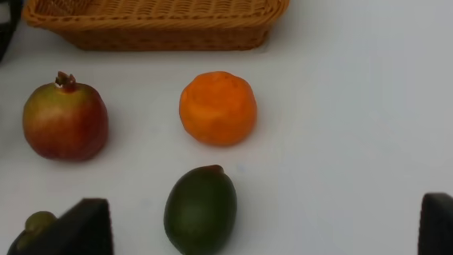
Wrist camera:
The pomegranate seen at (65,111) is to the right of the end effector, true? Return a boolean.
False
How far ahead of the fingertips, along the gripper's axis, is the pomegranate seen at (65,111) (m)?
0.289 m
